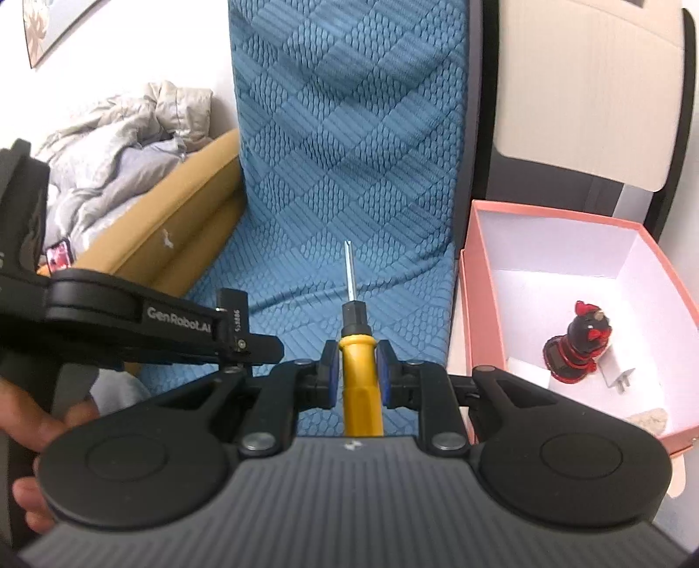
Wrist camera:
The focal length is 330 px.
> Checking: how far is the yellow-handled screwdriver at pixel 356,350 from my camera right now?
Around 0.132 m.
> The open pink box at pixel 481,314 is less than 0.21 m from camera, true? (Y/N)
N.
> Looking at this photo, what's the depth of the black-and-red figurine at pixel 576,345?
Around 0.305 m.
> Is the spot at 179,284 more distant from the camera than 1 m? (Y/N)
N.
> Distance from camera: which is greater, the spot at 532,117 or the spot at 607,427?
The spot at 532,117.
> Camera distance of the spot at 462,504?
Around 0.043 m.
> camera to the spot at 401,465 distance pls
Around 0.053 m.
